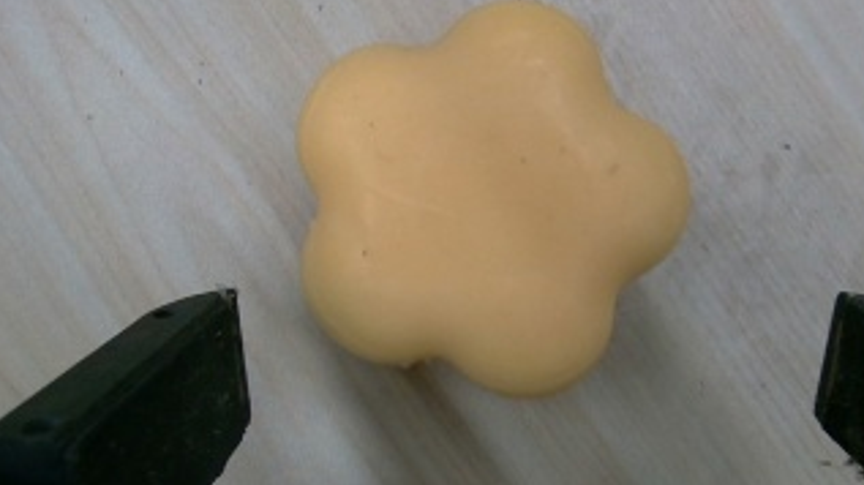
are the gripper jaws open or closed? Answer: open, spread apart
Check whether the width of the orange flower-shaped soap @ [494, 197] is under 74 mm. Answer: Yes
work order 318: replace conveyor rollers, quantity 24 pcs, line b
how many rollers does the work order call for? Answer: 24 pcs
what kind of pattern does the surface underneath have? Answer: pale streaky wood grain
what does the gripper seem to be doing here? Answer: it seems to be lining up to grab the object lying between its jaws.
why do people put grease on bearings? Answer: grease cuts down friction and wear so the bearing turns smoothly and lasts longer.
